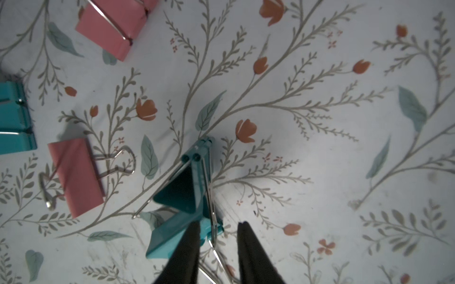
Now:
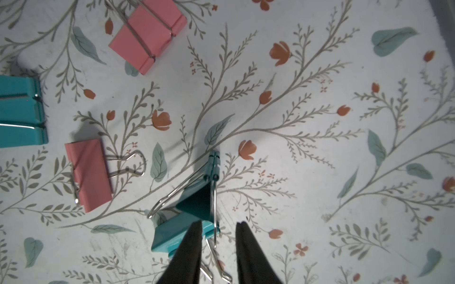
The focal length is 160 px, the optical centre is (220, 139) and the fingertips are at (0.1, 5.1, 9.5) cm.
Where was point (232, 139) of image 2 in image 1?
[226, 120]
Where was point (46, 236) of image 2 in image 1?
[45, 248]
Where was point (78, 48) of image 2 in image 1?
[54, 44]
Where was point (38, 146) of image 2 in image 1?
[27, 153]
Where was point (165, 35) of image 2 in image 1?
[138, 11]
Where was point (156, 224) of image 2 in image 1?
[153, 227]
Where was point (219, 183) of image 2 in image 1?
[217, 173]
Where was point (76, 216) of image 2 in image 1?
[71, 224]
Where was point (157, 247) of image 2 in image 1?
[151, 253]
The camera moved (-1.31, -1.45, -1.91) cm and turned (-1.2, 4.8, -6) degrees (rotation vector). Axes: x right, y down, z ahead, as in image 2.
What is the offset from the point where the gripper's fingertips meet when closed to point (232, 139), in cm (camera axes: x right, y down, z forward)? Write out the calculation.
In image 1: (226, 120)
Lens distortion: small
Corrected for the turn = (226, 120) rotated by (1.2, -4.8, 6) degrees = (215, 117)
Parallax in y = 117 − 139 = -22 px
Pixels from centre = 117 − 139 = -22 px
Depth = (focal length × move down − pixels from centre × move ahead) ÷ parallax = (160 × (-1.45) − (-22) × (-1.91)) ÷ (-22) = (-232 − 42.02) ÷ (-22) = -274.02 ÷ (-22) = 12.5 cm
Right of the camera = (x − centre x) × depth ÷ focal length = (232 − 220) × 12.5 ÷ 160 = 0.9 cm
Down from the camera = (y − centre y) × depth ÷ focal length = (139 − 139) × 12.5 ÷ 160 = 0.0 cm
From the fingertips = (right, down, depth) − fingertips = (0.9, 0.0, 12.5) − (0.1, 5.1, 9.5) = (0.8, -5.1, 3.0) cm
Between the fingers? no
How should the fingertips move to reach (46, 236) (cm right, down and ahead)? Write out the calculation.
In image 1: (45, 248)
Lens distortion: small
Corrected for the turn = (45, 248) rotated by (1.2, -4.8, 6) degrees = (3, 233)
Parallax in x = 3 − 46 = -43 px
Pixels from centre = 3 − 220 = -217 px
Depth = (focal length × move right − pixels from centre × move ahead) ÷ parallax = (160 × (-1.31) − (-217) × (-1.91)) ÷ (-43) = (-209.6 − 414.47) ÷ (-43) = -624.07 ÷ (-43) = 14.5 cm
Right of the camera ≈ -15.9 cm
Down from the camera ≈ 8.3 cm
From the fingertips = (right, down, depth) − fingertips = (-15.9, 8.3, 14.5) − (0.1, 5.1, 9.5) = (-16.0, 3.2, 5.0) cm
Between the fingers? no
